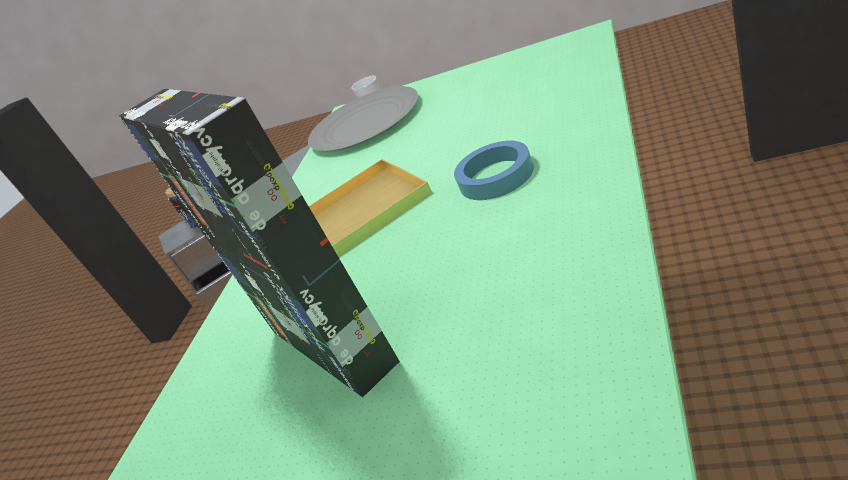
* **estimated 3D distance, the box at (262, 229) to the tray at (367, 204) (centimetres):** 42.0
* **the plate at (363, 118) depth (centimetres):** 121.3
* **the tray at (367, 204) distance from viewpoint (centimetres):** 92.9
